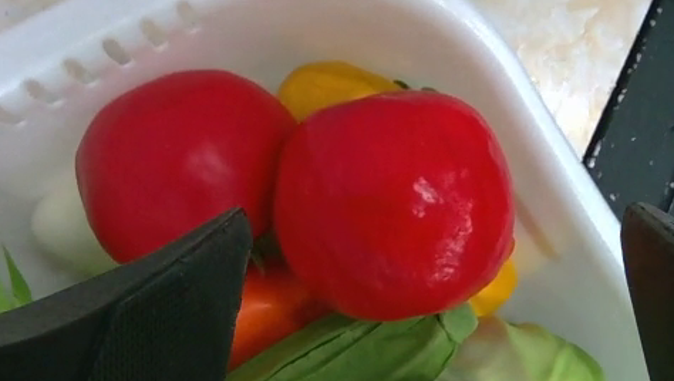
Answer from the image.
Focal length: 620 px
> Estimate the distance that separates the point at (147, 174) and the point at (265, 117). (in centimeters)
About 4.1 centimeters.
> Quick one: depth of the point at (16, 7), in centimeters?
About 32.3 centimeters.
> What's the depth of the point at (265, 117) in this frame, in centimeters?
About 21.6 centimeters.
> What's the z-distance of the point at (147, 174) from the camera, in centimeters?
About 20.6 centimeters.
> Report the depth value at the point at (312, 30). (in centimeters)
About 23.1 centimeters.
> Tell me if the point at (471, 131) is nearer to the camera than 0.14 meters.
No.
